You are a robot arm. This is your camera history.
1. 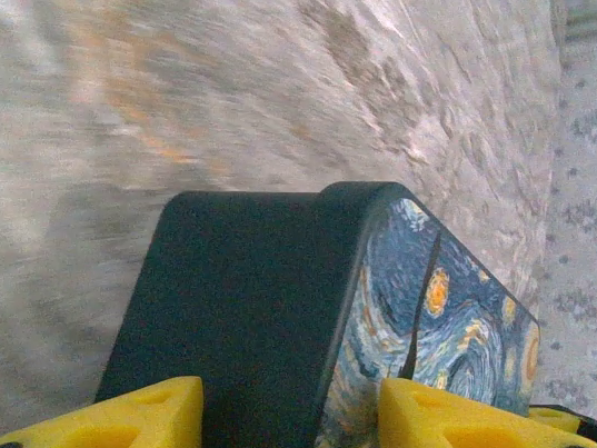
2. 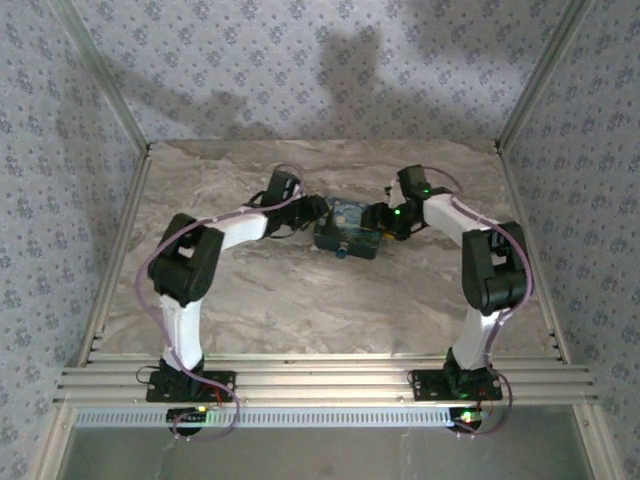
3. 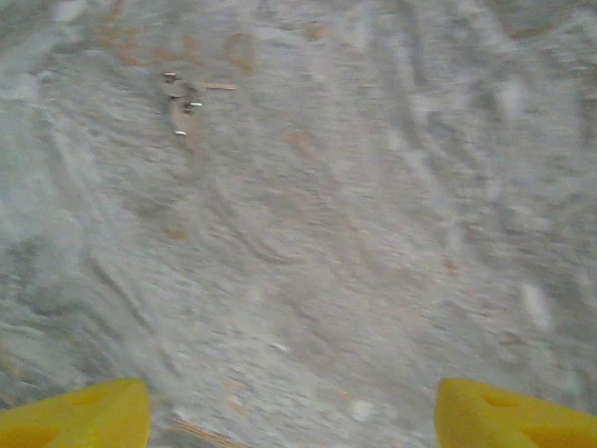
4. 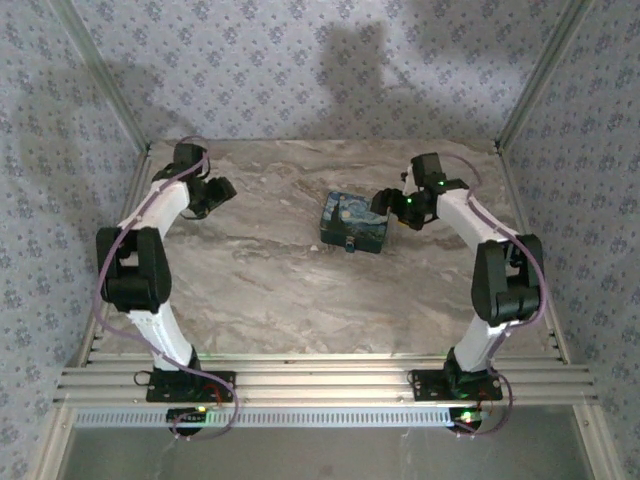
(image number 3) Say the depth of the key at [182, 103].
About 16.8 centimeters
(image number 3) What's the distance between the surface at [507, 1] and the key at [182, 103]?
About 16.9 centimeters
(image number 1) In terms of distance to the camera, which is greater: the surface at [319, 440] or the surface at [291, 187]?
The surface at [291, 187]
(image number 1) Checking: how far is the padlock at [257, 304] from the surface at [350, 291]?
About 2.1 centimeters
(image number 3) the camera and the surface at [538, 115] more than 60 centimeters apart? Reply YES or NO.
NO
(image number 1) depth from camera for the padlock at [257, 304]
About 8.7 centimeters
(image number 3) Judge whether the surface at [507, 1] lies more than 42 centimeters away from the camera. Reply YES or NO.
NO
